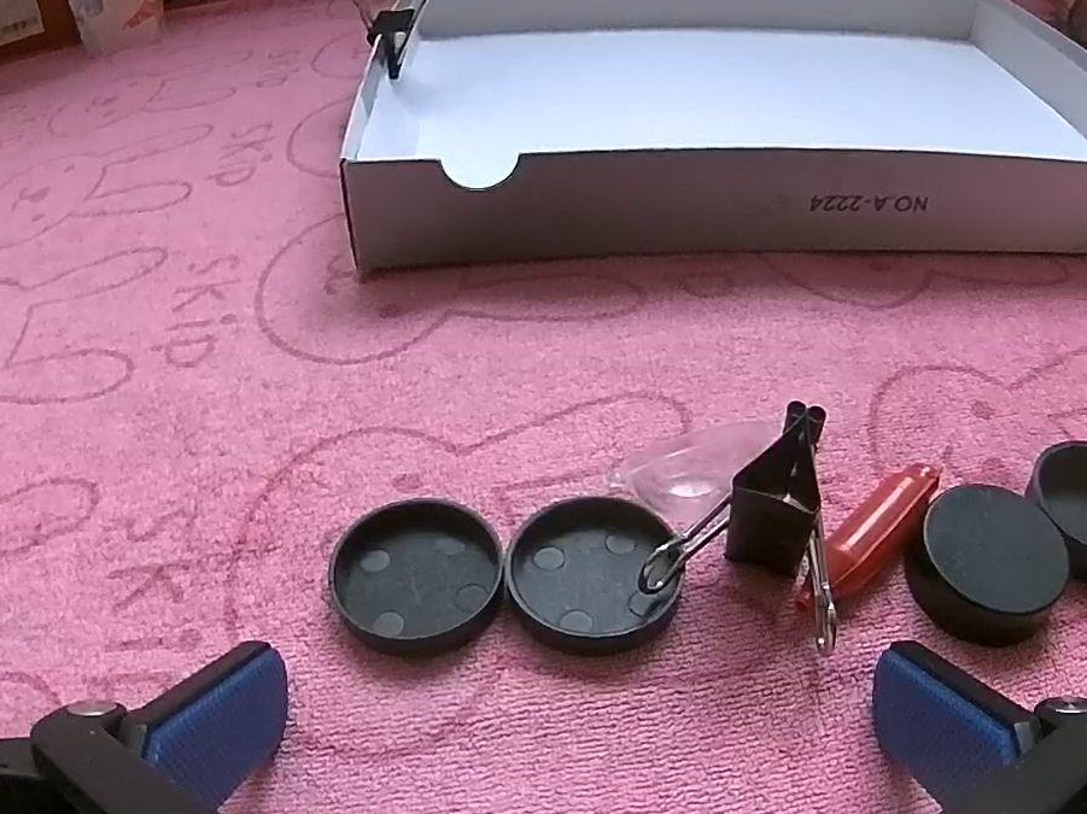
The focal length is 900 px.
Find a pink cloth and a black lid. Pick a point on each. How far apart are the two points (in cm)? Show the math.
Pink cloth: pixel (23, 402), depth ≈ 21.6 cm
Black lid: pixel (419, 571), depth ≈ 17.3 cm
Difference across the image ≈ 12.9 cm
Depth difference = 21.6 − 17.3 = 4.3 cm
Distance = √(difference across the image² + depth difference²) = √(12.9² + 4.3²) = 13.6 cm
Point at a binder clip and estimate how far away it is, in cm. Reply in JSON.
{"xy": [767, 521], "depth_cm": 16.2}
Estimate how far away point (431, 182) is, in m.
0.233
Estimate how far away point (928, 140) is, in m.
0.330
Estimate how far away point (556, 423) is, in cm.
20.8
